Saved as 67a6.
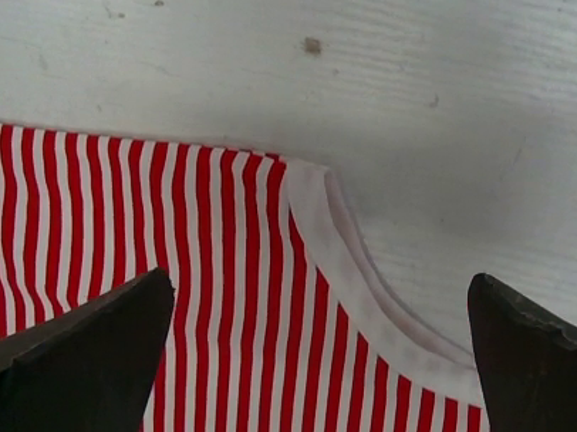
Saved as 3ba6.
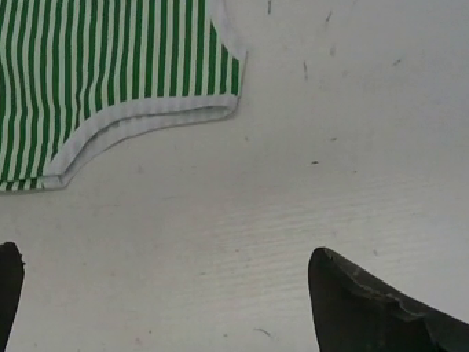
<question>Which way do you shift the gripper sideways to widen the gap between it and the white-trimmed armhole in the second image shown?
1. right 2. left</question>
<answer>1. right</answer>
